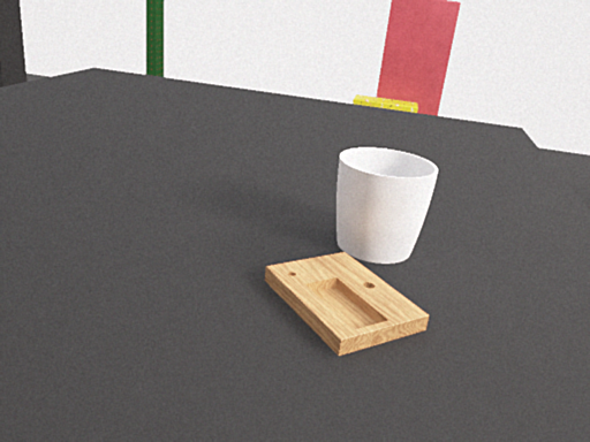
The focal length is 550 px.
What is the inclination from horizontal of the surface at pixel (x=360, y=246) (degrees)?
80 degrees
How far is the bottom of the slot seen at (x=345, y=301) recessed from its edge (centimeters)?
1 cm
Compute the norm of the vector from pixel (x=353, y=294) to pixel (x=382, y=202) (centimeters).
9 cm
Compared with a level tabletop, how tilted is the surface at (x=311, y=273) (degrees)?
0 degrees
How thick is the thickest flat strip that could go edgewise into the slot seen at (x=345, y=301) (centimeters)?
3 cm
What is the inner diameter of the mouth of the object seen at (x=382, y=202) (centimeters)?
9 cm
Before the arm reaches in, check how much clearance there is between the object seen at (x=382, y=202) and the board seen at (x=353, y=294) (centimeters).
2 cm
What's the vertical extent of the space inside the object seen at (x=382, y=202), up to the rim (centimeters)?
8 cm
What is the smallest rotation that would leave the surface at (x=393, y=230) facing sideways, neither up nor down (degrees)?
7 degrees
